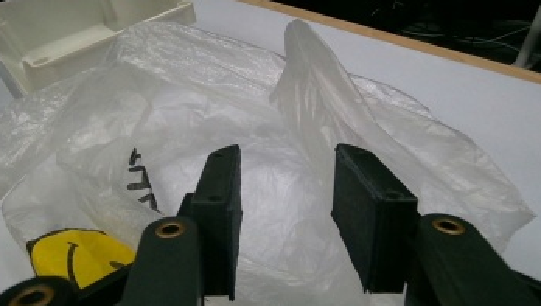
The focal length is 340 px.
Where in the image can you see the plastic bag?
(187, 95)

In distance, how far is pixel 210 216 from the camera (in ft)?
0.228

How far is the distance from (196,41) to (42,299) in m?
0.218

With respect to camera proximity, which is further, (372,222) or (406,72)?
(406,72)

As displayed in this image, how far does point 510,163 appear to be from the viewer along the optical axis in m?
0.277

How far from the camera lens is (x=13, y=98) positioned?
0.432 meters

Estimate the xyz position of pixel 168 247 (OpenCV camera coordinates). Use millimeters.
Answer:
(-18, 17, 61)

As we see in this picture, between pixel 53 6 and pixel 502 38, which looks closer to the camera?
pixel 53 6

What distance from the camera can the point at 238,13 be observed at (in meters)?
0.571

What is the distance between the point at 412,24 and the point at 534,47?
24.96 inches

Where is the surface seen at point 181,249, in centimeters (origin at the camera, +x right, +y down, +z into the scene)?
(-1.6, 1.7, 6.0)

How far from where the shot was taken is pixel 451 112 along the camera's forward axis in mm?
329

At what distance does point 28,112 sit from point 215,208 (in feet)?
0.675

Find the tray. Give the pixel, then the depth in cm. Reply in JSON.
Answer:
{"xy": [61, 25], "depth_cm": 54.5}

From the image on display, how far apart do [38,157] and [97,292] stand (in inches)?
7.58

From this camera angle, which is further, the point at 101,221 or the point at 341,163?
the point at 101,221

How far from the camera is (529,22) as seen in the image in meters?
1.745

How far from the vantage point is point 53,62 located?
0.326m

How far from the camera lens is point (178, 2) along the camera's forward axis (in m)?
0.425
